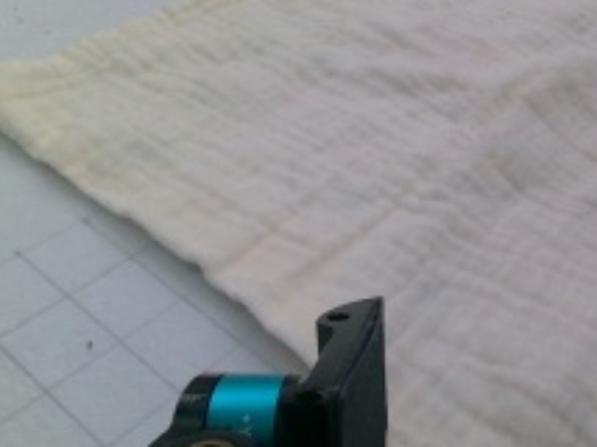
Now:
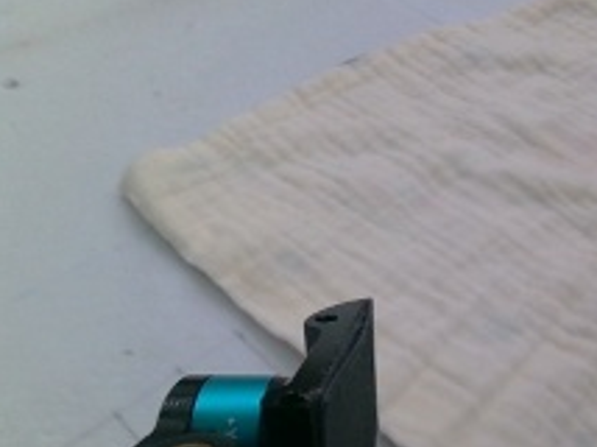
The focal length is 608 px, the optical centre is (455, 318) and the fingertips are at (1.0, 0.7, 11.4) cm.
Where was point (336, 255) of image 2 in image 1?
[189, 145]
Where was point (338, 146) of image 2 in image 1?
[204, 56]
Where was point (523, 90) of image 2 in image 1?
[400, 2]
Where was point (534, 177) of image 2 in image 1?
[400, 71]
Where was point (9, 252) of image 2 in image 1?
out of view
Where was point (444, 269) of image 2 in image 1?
[301, 153]
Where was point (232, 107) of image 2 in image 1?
[96, 26]
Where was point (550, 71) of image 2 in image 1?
out of view
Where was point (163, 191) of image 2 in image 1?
[10, 95]
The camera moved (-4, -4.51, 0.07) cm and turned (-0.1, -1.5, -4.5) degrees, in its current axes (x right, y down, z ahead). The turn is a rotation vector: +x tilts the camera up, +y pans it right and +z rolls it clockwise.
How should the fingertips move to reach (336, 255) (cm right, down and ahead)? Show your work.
In image 1: (189, 145)
Lens distortion: small
Without the rotation = (189, 145) rotated by (0.1, 1.5, 4.5) degrees = (222, 126)
Shift in y = 126 - 255 = -129 px
Pixels from centre = 126 - 318 = -192 px
Depth = (focal length * move down - pixels from centre * move ahead) / shift = (608 * (-4.51) - (-192) * 0.07) / (-129) = (-2742.08 - (-13.44)) / (-129) = -2728.64 / (-129) = 21.2 cm
Right of the camera = (x - centre x) * depth / focal length = (336 - 455) * 21.2 / 608 = -4.1 cm
Down from the camera = (y - centre y) * depth / focal length = (255 - 318) * 21.2 / 608 = -2.2 cm
From the fingertips = (right, down, depth) - fingertips = (-4.1, -2.2, 21.2) - (1.0, 0.7, 11.4) = (-5.1, -2.9, 9.8) cm
Between the fingers? no
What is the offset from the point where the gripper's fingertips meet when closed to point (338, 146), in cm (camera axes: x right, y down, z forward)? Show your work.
In image 1: (204, 56)
Lens distortion: small
Without the rotation = (204, 56) rotated by (0.1, 1.5, 4.5) degrees = (243, 39)
Shift in y = 39 - 146 = -107 px
Pixels from centre = 39 - 318 = -279 px
Depth = (focal length * move down - pixels from centre * move ahead) / shift = (608 * (-4.51) - (-279) * 0.07) / (-107) = (-2742.08 - (-19.53)) / (-107) = -2722.55 / (-107) = 25.4 cm
Right of the camera = (x - centre x) * depth / focal length = (338 - 455) * 25.4 / 608 = -4.9 cm
Down from the camera = (y - centre y) * depth / focal length = (146 - 318) * 25.4 / 608 = -7.2 cm
From the fingertips = (right, down, depth) - fingertips = (-4.9, -7.2, 25.4) - (1.0, 0.7, 11.4) = (-5.9, -7.9, 14.0) cm
Between the fingers? no
